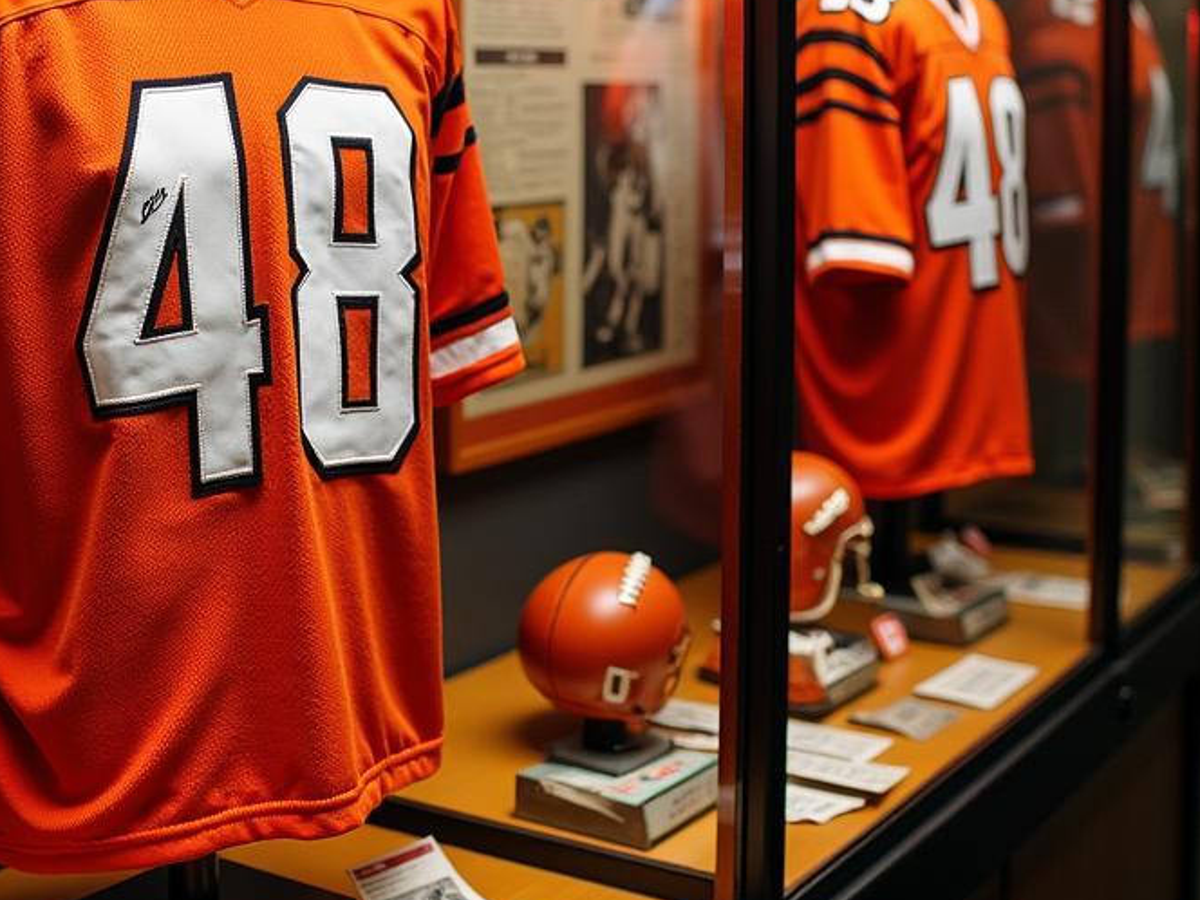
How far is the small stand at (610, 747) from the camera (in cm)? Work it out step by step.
Edge pixels: (556, 742), (663, 756)
Actual size: about 10.9 cm
Size in the image = sqrt((663 - 556)^2 + (756 - 742)^2) = 108 px
Focal length: about 2090 px
Depth = focal length * actual size / size in the image = 2090 * 10.9 / 108 = 210.9 cm
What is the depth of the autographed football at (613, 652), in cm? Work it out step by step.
Edge pixels: (602, 552), (602, 725)
Actual size: about 17.2 cm
Size in the image = 725 - 552 = 173 px
Depth = focal length * actual size / size in the image = 2090 * 17.2 / 173 = 207.8 cm
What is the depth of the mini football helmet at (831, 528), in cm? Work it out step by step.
Edge pixels: (812, 453), (811, 625)
Actual size: about 19.8 cm
Size in the image = sqrt((812 - 811)^2 + (625 - 453)^2) = 172 px
Depth = focal length * actual size / size in the image = 2090 * 19.8 / 172 = 240.6 cm
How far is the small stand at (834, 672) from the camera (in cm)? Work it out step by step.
Edge pixels: (789, 672), (879, 672)
Actual size: about 10.6 cm
Size in the image = 879 - 789 = 90 px
Depth = focal length * actual size / size in the image = 2090 * 10.6 / 90 = 246.2 cm
